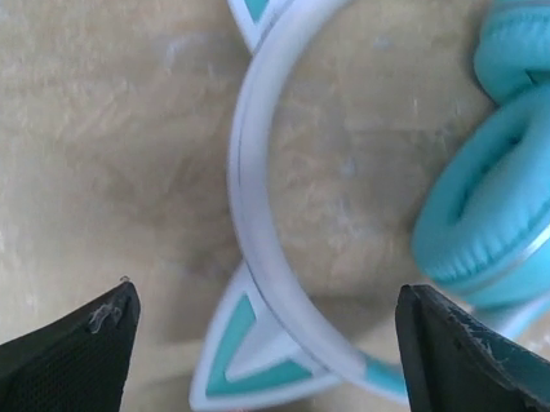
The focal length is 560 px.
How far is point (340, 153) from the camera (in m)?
0.228
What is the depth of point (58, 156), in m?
0.193
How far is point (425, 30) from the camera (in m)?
0.238
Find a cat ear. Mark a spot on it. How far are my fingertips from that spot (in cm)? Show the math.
Where the fingertips would meet: pixel (280, 296), depth ≈ 14.8 cm
Cat ear: pixel (257, 372), depth ≈ 18.9 cm
Forward = object depth - fingertip depth = 18.9 - 14.8 = 4.1 cm
Right of the fingertips ≈ -1.0 cm
Down from the fingertips ≈ 3.3 cm
Straight-line distance = sqrt(forward^2 + right^2 + down^2) = sqrt(4.1^2 + (-1.0)^2 + 3.3^2) = 5.4 cm
